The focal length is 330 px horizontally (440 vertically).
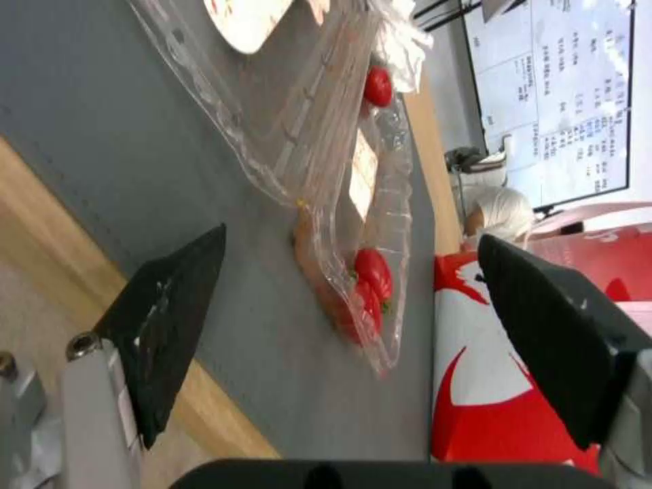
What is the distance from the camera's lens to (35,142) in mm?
85

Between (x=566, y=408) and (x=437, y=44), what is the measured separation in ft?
10.651

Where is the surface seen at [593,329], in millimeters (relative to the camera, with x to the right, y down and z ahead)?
(64, 15, 78)

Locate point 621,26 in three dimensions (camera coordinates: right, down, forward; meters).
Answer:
(2.013, -1.116, 2.222)

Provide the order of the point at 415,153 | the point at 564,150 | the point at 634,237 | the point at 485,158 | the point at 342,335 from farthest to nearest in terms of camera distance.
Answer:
the point at 564,150, the point at 485,158, the point at 415,153, the point at 634,237, the point at 342,335

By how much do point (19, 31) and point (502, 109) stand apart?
3.332 metres

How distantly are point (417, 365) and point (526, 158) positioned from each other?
10.733 ft

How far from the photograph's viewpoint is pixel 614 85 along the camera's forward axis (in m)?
2.398

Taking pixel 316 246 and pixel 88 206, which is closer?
pixel 88 206

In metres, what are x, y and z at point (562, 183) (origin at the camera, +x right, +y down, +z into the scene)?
(2.121, -0.417, 2.916)

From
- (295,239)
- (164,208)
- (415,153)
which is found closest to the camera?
(164,208)

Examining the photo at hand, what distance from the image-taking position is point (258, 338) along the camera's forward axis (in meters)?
0.146

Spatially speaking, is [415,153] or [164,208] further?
[415,153]

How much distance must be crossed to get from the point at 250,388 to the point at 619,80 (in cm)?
325.5

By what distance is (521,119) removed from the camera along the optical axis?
2861 mm

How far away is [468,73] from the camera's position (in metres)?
2.981

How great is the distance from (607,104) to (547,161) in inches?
20.18

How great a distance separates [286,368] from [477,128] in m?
3.529

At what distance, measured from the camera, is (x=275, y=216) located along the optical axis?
0.550 feet

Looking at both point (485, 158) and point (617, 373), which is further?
point (485, 158)

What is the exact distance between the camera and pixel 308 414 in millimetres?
171

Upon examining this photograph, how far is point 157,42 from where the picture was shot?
120 mm

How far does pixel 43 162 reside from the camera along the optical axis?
8.6cm
